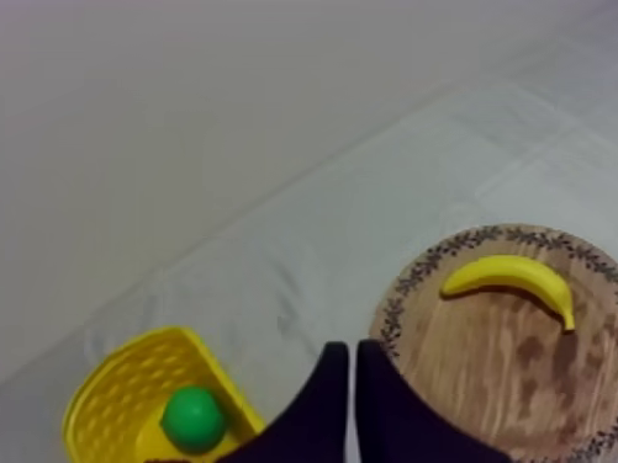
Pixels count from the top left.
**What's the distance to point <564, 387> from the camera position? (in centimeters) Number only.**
41.0

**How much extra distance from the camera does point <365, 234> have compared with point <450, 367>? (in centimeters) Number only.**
16.2

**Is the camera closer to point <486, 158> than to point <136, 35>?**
No.

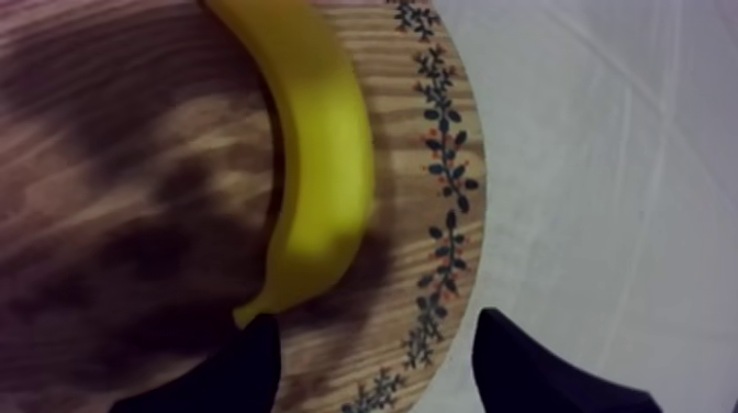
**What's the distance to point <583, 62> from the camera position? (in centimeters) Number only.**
25.8

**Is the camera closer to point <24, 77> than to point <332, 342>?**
Yes.

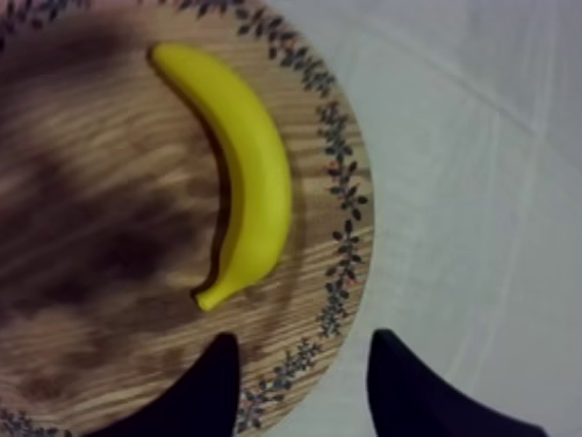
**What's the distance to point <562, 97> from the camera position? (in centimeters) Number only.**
44.3

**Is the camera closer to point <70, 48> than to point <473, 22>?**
Yes.

